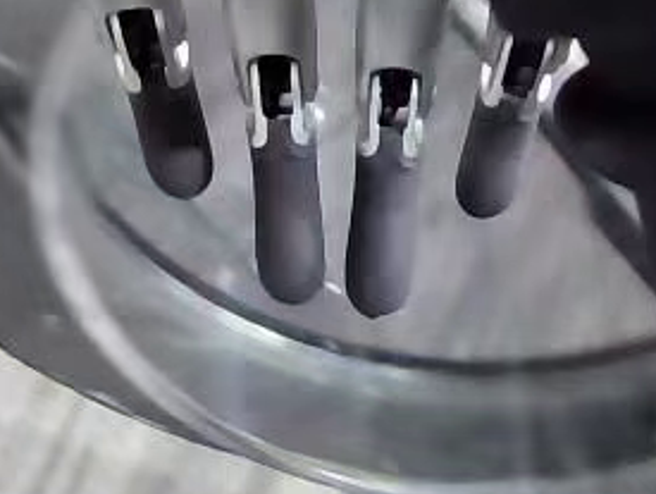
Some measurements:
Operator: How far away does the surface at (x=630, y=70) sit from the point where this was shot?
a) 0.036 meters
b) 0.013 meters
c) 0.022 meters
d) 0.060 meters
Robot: d
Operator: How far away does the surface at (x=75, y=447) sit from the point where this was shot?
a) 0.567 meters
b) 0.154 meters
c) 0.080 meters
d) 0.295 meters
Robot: a
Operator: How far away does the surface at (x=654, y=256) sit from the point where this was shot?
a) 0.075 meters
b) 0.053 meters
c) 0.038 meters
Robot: a
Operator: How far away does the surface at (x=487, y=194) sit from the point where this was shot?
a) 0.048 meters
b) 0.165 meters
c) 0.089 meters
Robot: b
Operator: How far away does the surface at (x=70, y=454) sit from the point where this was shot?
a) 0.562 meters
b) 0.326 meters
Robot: a
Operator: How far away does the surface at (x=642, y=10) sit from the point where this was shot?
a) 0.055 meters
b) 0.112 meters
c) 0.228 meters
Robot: a
